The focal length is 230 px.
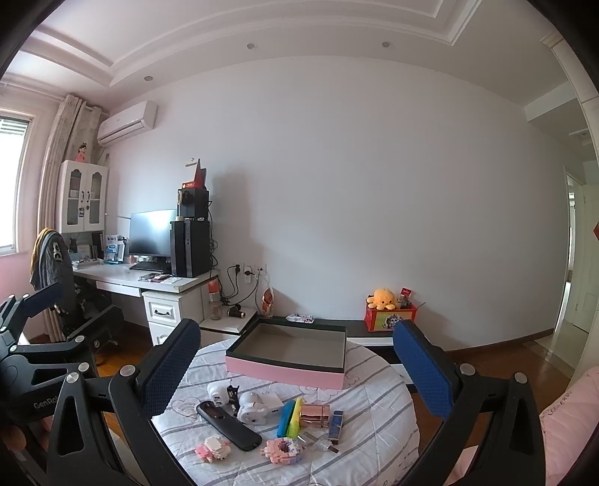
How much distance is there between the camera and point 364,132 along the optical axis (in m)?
1.469

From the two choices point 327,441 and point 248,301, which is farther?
point 248,301

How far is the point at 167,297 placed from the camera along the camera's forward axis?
1170mm

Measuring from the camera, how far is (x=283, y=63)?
1.466 metres

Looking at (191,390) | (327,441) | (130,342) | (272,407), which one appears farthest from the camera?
(130,342)

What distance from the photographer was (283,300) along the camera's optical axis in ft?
5.438

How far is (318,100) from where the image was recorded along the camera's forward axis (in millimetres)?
1480

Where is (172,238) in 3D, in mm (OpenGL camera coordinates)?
(-791, 117, -1342)

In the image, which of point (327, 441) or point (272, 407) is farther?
point (272, 407)

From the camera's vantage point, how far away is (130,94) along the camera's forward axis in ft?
5.201

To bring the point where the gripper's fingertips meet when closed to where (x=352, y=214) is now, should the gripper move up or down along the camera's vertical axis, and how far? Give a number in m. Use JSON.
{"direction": "up", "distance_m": 0.325}

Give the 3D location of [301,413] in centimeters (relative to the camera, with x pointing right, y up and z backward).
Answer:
(1.0, -27.6, -33.9)

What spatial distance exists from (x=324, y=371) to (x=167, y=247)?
5.099 ft

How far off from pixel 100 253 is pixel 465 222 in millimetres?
3441

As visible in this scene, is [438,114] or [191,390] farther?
[438,114]

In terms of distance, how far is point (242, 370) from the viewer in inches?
19.44

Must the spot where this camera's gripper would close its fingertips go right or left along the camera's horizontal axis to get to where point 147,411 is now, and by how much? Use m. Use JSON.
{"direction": "left", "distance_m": 0.054}

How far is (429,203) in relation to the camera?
146.1 centimetres

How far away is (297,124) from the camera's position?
1.521 meters

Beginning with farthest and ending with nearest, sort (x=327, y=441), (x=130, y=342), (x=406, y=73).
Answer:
(x=130, y=342) → (x=406, y=73) → (x=327, y=441)

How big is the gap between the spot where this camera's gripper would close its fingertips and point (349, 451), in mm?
323

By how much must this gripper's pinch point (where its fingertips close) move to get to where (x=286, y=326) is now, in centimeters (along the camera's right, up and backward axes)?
(-2.9, -18.6, -57.5)

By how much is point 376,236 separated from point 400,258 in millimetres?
242

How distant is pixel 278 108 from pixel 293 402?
183.0 cm

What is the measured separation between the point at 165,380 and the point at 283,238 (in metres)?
1.552

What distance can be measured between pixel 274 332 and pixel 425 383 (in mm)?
679

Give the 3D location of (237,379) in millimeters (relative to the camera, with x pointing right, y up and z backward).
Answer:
(-135, -288, -472)
